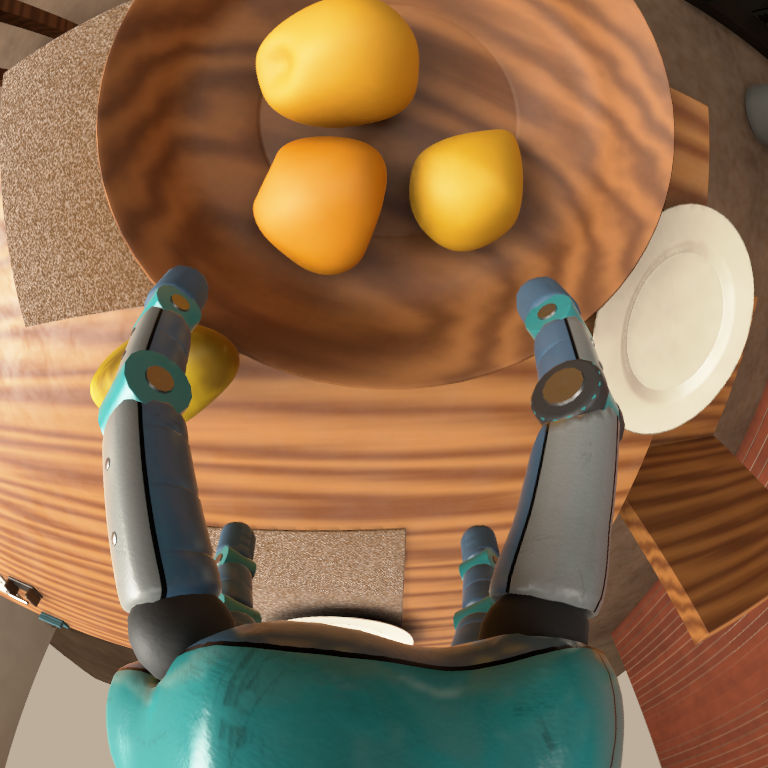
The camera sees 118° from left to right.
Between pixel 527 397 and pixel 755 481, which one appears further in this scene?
pixel 755 481

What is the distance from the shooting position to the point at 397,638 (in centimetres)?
53.6

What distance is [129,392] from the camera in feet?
0.170

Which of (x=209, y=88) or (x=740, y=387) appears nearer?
(x=209, y=88)

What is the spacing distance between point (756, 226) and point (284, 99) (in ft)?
6.065

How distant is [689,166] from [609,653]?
472.7 centimetres

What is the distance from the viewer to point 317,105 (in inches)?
6.48

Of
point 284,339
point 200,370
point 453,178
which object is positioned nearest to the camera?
point 200,370

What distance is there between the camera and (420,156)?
19.6 centimetres

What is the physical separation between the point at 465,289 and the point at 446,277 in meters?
0.016

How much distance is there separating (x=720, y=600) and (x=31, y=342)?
3.328 ft

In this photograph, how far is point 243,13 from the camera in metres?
0.155

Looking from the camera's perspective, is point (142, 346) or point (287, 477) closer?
point (142, 346)

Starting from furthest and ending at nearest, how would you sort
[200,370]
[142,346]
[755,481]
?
1. [755,481]
2. [200,370]
3. [142,346]

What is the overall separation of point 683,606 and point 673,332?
0.445m

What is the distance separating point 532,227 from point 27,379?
1.822ft

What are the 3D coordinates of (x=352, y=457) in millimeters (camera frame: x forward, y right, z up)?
(366, -31, -73)

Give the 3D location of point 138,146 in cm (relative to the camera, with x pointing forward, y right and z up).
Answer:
(16.6, -15.5, 15.0)

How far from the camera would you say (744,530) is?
0.448 meters

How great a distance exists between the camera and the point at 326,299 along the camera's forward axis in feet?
0.840

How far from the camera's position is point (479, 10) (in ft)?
0.554

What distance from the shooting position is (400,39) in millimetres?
140

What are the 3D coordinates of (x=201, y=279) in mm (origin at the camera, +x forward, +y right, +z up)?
(92, -51, 29)
